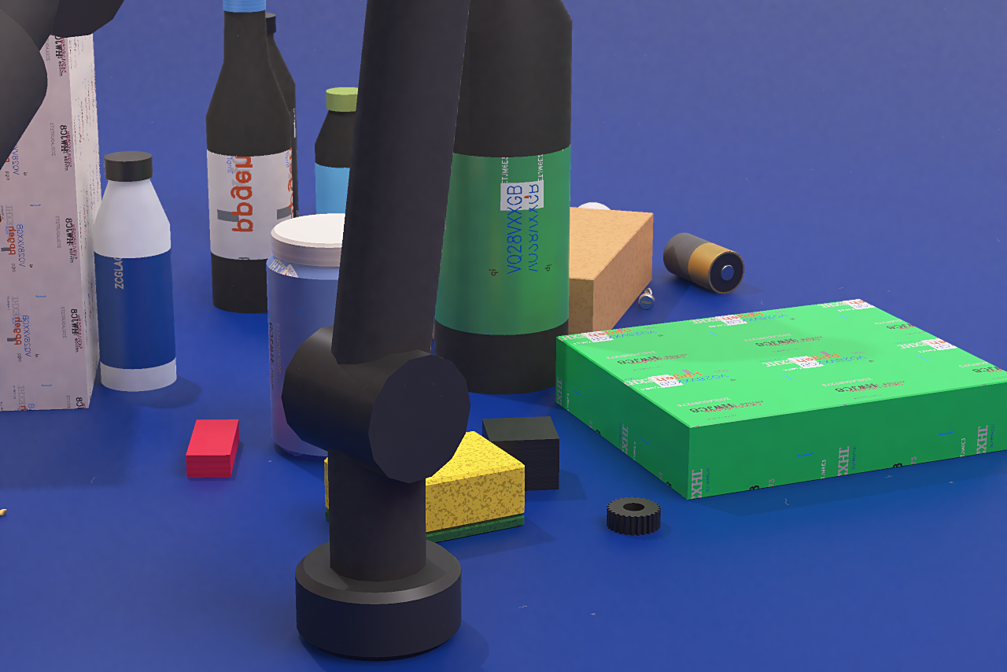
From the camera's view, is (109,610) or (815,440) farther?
(815,440)

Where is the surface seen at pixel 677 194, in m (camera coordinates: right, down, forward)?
(0.153, -0.124, 1.913)

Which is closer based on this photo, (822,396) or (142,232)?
(822,396)

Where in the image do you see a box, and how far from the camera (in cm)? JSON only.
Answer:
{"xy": [780, 396], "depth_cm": 125.5}

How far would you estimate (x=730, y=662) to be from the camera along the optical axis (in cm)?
102.5

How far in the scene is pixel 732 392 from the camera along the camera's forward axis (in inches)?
49.72

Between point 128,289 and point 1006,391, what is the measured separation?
54.5 centimetres

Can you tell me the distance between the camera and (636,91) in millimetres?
2365

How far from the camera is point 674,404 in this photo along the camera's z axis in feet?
4.077

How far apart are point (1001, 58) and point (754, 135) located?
1.812 feet

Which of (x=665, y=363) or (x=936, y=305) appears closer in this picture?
(x=665, y=363)

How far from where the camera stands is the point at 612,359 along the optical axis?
4.335 feet

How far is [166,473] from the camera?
125.9cm

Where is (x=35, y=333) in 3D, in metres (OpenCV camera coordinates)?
(-0.289, -0.002, 1.346)

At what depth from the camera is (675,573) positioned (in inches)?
44.24

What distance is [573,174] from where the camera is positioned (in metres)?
1.987

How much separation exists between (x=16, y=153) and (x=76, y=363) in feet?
0.449

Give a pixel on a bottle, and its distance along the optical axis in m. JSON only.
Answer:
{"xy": [246, 161], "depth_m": 1.531}

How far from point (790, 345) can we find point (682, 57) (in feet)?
4.141
